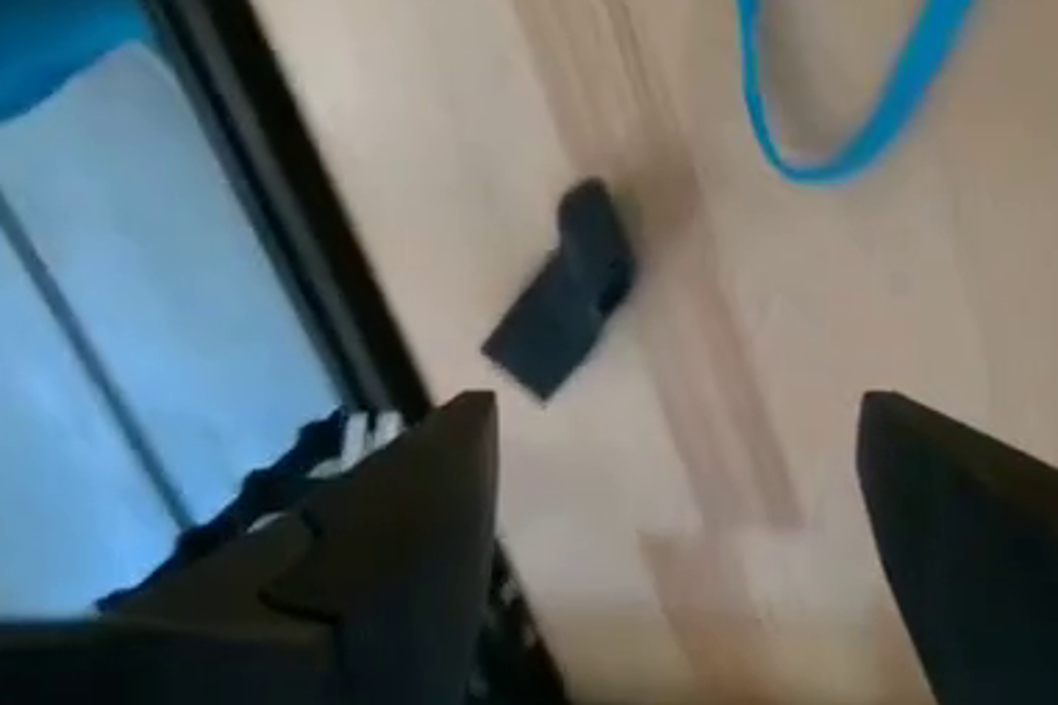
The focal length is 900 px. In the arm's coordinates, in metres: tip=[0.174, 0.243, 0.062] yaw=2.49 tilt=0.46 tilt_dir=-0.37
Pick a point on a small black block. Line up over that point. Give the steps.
Small black block: pixel (562, 295)
Spot straight below the gripper: (835, 210)
Gap right in the picture ≈ -0.054 m
Gap up in the picture ≈ -0.028 m
Picture right, in the arm's axes = (cos(yaw), sin(yaw)) = (cos(2.49), sin(2.49)) = (-0.795, 0.606)
Picture up, in the arm's axes = (-sin(yaw), cos(yaw)) = (-0.606, -0.795)
Move = gap right × picture right + gap up × picture up = -0.054 × (-0.795, 0.606) + (-0.028) × (-0.606, -0.795) = (0.060, -0.010) m
Goal = tip + move = (0.174, 0.243) + (0.060, -0.010) = (0.234, 0.233) m
Length of the move = √(0.060² + (-0.010)²) = 0.061 m
Lined up before the move (within 0.02 m)? 0.061 ≥ 0.02, so no
